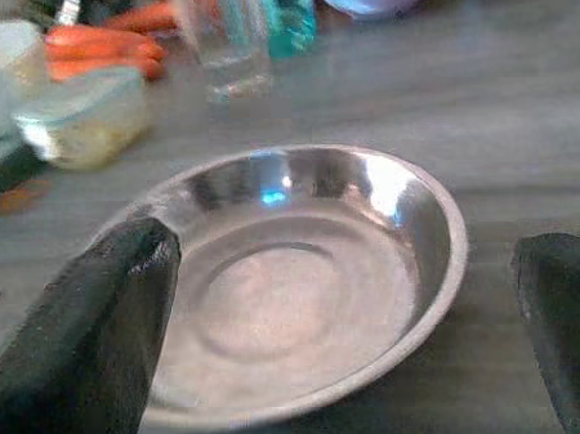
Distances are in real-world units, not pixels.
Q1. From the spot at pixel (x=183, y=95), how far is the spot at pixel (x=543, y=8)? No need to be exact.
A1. 31cm

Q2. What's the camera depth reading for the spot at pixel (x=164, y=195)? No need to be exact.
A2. 24cm

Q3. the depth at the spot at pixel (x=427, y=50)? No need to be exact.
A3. 41cm

